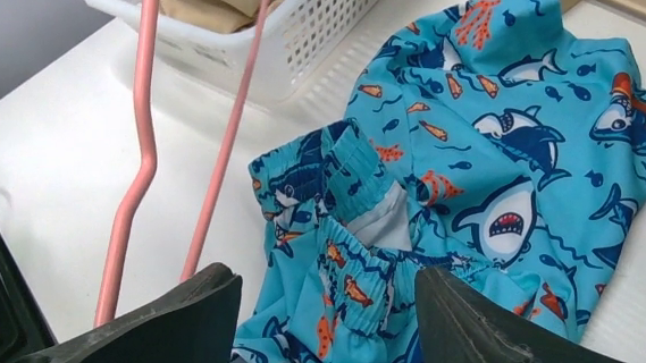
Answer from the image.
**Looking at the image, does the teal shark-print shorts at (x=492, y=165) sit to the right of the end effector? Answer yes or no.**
Yes

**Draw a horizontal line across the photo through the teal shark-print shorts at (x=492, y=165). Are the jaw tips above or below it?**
Below

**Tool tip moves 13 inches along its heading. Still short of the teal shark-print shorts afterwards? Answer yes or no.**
No

